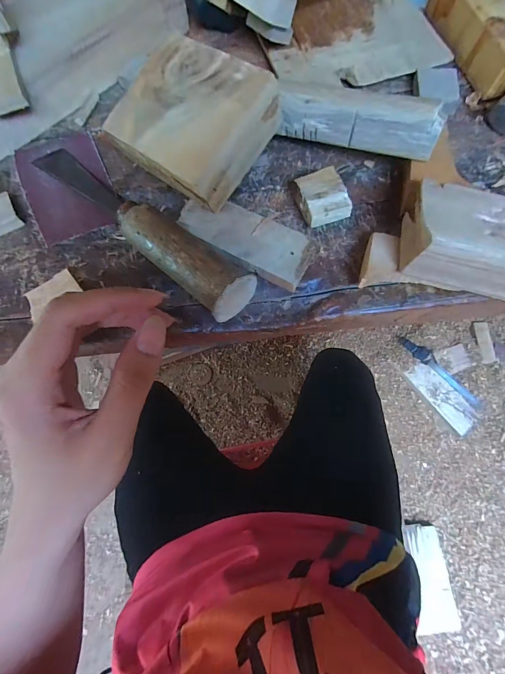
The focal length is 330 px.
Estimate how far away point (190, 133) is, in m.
0.217
